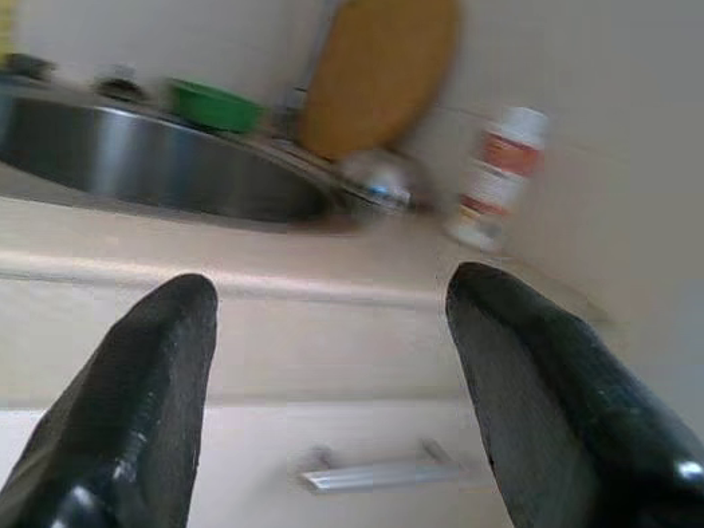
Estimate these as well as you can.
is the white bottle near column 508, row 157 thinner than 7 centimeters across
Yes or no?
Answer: Yes.
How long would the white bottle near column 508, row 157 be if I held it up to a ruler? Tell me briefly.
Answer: Probably 12.8 centimeters.
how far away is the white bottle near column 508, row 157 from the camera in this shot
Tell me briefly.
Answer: Roughly 47.5 centimeters from the viewpoint.
